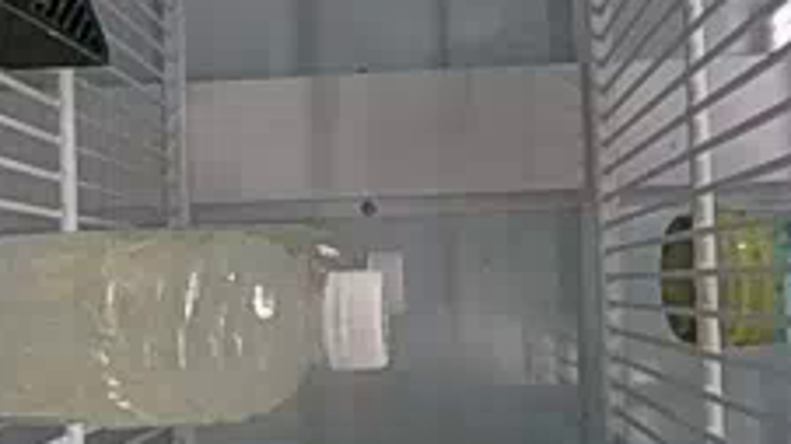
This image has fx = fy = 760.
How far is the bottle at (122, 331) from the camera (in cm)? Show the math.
Physical size ≈ 5.8 cm
Edge pixels: (119, 232), (126, 424)
Apparent size = √((126 − 119)² + (424 − 232)²) = 192 px
Distance = focal length × physical size ÷ apparent size = 760 × 5.8 ÷ 192 = 23.0 cm
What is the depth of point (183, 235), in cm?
23.2
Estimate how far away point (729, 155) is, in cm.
48.7
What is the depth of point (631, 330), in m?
0.485
